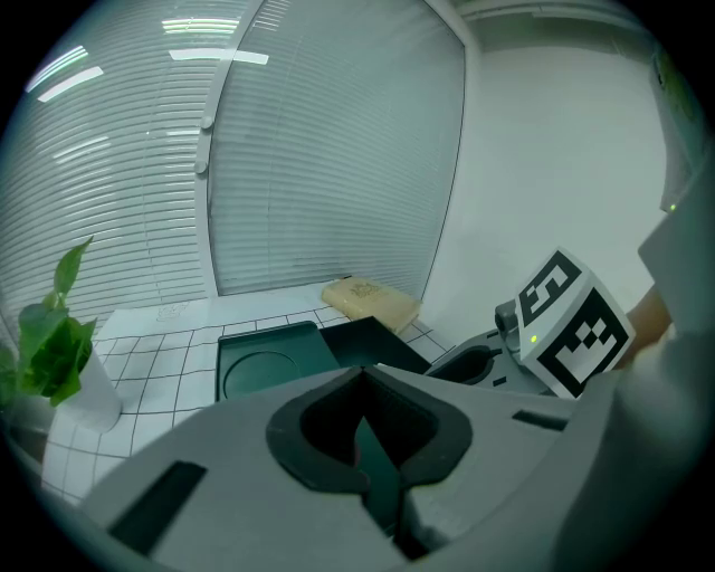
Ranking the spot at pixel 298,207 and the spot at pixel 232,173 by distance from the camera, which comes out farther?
The spot at pixel 298,207.
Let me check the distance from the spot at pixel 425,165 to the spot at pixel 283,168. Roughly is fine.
Around 632 millimeters.
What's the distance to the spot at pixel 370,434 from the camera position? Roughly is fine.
Around 121 millimeters.
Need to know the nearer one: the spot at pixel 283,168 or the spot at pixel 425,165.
The spot at pixel 283,168.
